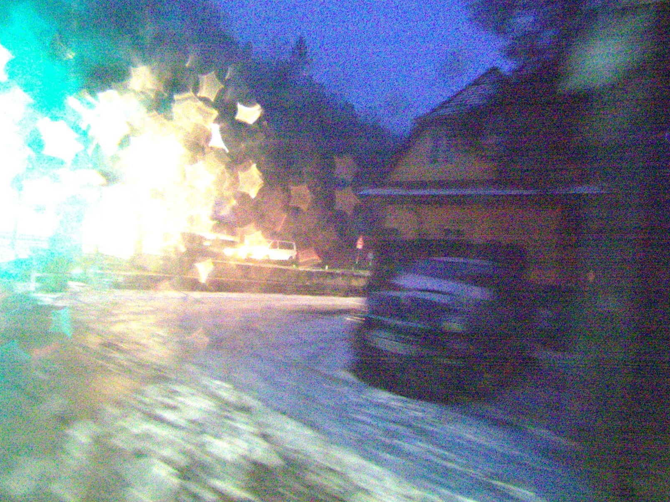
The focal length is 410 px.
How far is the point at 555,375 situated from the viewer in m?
6.35

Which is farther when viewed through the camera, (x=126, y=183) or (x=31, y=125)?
(x=126, y=183)

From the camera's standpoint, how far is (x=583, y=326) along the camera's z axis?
827 centimetres

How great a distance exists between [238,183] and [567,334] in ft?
200

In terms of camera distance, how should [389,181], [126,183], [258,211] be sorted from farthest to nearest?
[258,211] → [126,183] → [389,181]

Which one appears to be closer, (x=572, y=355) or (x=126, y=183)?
(x=572, y=355)

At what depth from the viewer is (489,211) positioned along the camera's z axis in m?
12.2

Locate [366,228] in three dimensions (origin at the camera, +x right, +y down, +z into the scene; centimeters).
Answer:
(262, -187, 3528)

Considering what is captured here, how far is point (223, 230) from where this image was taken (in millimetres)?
44373

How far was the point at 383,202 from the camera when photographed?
13638 mm

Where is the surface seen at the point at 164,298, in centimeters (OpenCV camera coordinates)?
(-448, 121, 1068)

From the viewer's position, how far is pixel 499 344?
17.1 feet

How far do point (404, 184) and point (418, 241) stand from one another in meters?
1.88

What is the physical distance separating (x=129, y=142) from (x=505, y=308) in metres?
55.7

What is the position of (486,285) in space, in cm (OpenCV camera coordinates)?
(196, 43, 542)

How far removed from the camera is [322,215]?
56455 mm

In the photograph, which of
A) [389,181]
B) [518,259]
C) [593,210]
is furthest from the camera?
[389,181]

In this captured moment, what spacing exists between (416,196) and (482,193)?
1972mm

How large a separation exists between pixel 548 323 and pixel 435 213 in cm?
529

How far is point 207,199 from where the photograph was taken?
45.3 meters

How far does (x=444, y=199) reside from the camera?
1238cm

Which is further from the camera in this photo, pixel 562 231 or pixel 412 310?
pixel 562 231

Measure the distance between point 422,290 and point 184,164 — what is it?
2209 inches
